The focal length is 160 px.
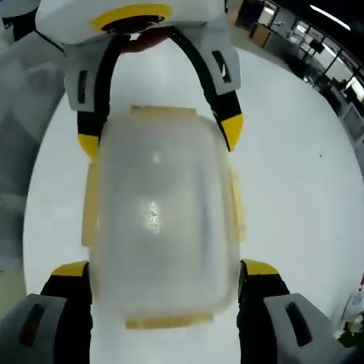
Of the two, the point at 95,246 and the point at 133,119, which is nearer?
the point at 95,246

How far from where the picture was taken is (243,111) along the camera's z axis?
10.70 inches

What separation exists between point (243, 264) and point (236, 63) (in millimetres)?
139

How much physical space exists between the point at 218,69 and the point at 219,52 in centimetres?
1.3

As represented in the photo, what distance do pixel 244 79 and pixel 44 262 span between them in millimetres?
537

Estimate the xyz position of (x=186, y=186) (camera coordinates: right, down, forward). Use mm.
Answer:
(3, 3, 131)

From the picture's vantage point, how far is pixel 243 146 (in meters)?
0.239

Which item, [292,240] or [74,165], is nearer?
[74,165]

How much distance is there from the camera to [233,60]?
8.1 cm

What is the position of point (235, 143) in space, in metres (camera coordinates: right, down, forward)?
(0.051, -0.036, 0.142)

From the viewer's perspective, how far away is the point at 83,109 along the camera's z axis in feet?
0.330

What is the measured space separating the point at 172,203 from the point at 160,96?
20.2 centimetres

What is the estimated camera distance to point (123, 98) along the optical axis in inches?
9.05

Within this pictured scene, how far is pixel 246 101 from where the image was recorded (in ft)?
0.947

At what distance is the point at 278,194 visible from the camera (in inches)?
8.72

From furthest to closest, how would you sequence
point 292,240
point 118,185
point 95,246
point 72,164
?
point 292,240 → point 72,164 → point 118,185 → point 95,246

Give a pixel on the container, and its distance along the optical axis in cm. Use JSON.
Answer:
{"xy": [160, 216], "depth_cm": 11.9}

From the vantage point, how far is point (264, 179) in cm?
22.4
